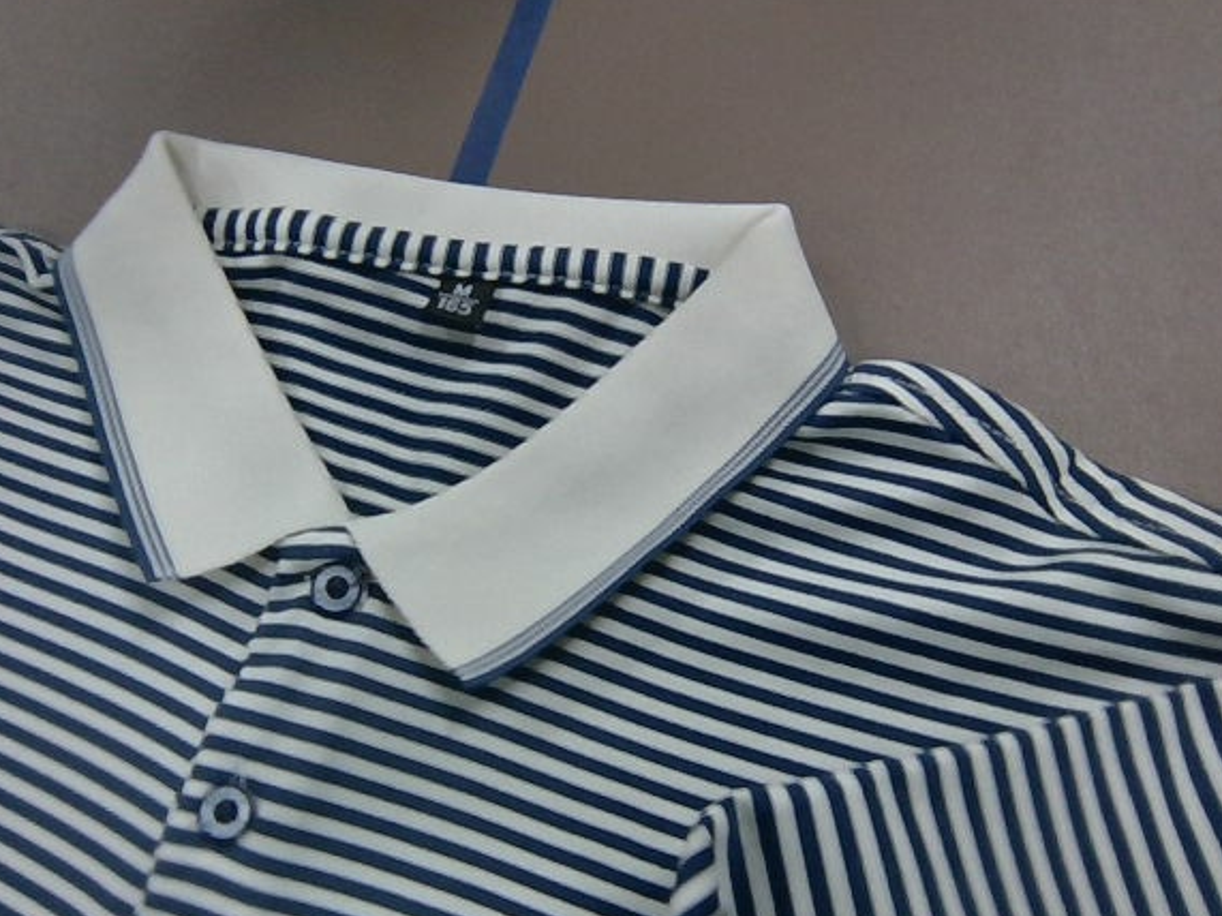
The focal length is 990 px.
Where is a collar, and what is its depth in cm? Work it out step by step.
Location: (495, 563)
Edges: (88, 380), (760, 460)
Size in the image = sqrt((760 - 88)^2 + (460 - 380)^2) = 677 px
True size: about 16.2 cm
Depth = focal length * true size / size in the image = 990 * 16.2 / 677 = 23.7 cm
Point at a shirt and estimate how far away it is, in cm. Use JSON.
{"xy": [452, 608], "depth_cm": 21.2}
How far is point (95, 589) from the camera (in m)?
0.222
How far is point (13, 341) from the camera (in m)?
0.248
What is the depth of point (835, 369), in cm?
22.3
